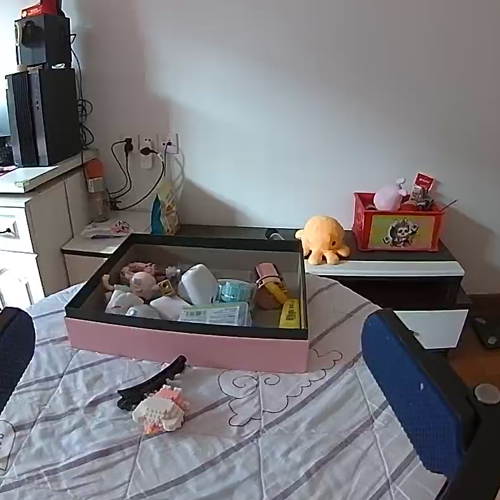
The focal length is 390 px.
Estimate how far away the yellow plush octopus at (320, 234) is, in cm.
135.8
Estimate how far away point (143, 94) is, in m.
1.590
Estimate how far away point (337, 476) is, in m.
0.252
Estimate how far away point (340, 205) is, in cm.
154.0
